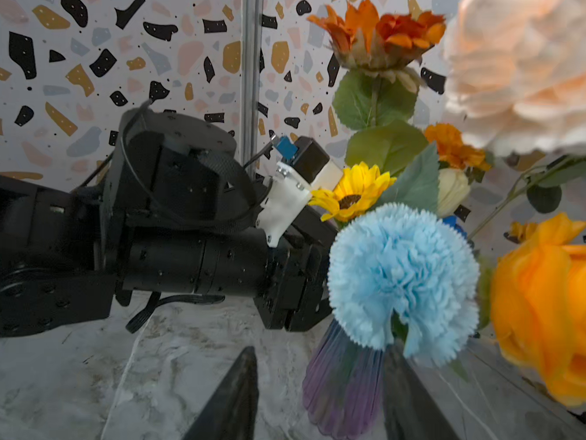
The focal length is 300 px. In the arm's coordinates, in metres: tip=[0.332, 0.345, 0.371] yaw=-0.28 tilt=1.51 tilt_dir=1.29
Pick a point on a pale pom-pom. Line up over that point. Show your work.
Pale pom-pom: at (403, 277)
Where the gripper would land: below the image
Gap right in the image ≈ 0.040 m
Gap up in the image ≈ 0.047 m
Image right, in the arm's axes = (cos(yaw), sin(yaw)) = (cos(-0.28), sin(-0.28)) = (0.961, -0.276)
Image up, in the arm's axes = (-sin(yaw), cos(yaw)) = (0.276, 0.961)
Move = gap right * image right + gap up * image up = 0.040 * (0.961, -0.276) + 0.047 * (0.276, 0.961) = (0.051, 0.034) m
Goal = tip + move = (0.332, 0.345) + (0.051, 0.034) = (0.383, 0.379) m
Length of the move = sqrt(0.051^2 + 0.034^2) = 0.061 m
Lined up to begin with (within 0.02 m)? 0.061 >= 0.02, so no
